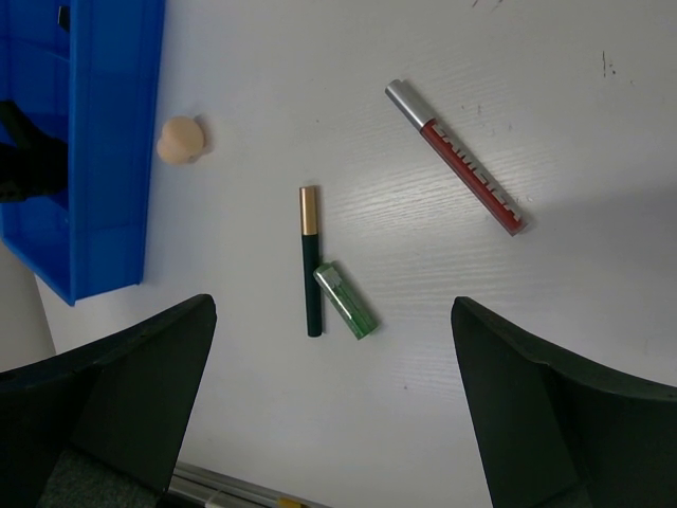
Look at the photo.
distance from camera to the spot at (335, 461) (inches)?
Approximately 15.5 in.

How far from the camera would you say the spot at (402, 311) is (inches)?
Approximately 12.7 in.

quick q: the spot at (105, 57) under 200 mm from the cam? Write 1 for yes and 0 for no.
0

